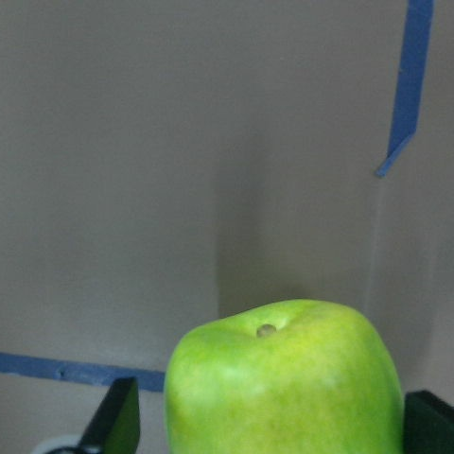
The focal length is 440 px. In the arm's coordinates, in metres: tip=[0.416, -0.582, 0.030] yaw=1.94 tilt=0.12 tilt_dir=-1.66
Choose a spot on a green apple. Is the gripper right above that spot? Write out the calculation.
Green apple: at (286, 377)
Where the gripper would land: (268, 385)
Error right in the picture ~ 0.007 m
Error up in the picture ~ 0.015 m
Picture right, in the arm's axes = (cos(yaw), sin(yaw)) = (cos(1.94), sin(1.94)) = (-0.361, 0.933)
Picture up, in the arm's axes = (-sin(yaw), cos(yaw)) = (-0.933, -0.361)
Move = error right * picture right + error up * picture up = 0.007 * (-0.361, 0.933) + 0.015 * (-0.933, -0.361) = (-0.017, 0.001) m
Goal = tip + move = (0.416, -0.582) + (-0.017, 0.001) = (0.399, -0.581) m
Length of the move = sqrt((-0.017)**2 + 0.001**2) = 0.017 m
Lined up (within 0.02 m)? 0.017 < 0.02, so yes
